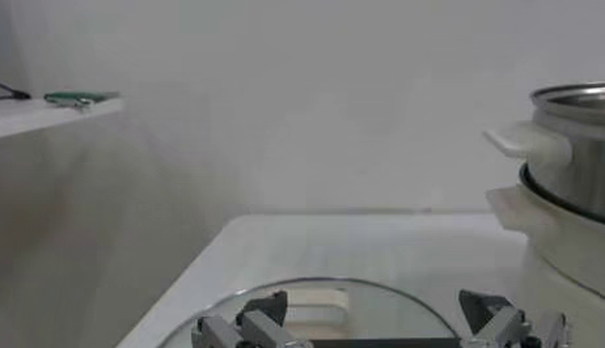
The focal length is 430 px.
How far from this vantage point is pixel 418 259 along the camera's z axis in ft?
1.773

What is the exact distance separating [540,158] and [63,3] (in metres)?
0.717

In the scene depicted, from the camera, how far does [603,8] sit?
56.5cm

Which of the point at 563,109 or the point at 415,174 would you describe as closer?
the point at 563,109

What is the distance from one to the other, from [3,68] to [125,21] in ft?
0.744

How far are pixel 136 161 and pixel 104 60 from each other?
0.165 metres

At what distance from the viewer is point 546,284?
0.328m

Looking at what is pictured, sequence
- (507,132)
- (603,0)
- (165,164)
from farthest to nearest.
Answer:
(165,164)
(603,0)
(507,132)

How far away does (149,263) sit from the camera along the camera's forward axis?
0.815m

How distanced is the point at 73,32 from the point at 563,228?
0.736 metres

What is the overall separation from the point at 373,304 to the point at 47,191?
2.107 feet

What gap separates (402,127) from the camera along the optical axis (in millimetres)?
664

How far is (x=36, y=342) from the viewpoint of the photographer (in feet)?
2.999

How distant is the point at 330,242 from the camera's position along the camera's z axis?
0.611 m

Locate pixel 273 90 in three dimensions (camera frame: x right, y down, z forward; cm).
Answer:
(-4.3, -12.8, 68.6)

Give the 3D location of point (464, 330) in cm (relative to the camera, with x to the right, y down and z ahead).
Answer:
(15.8, 15.2, 39.6)

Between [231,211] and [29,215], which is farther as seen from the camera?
[29,215]

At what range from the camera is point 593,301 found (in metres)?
0.284

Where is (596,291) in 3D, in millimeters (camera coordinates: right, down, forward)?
(211, 84, 280)

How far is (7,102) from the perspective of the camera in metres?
0.610

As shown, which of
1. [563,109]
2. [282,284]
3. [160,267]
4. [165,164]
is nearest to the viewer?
[563,109]

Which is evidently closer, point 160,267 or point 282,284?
point 282,284

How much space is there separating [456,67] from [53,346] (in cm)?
93.5
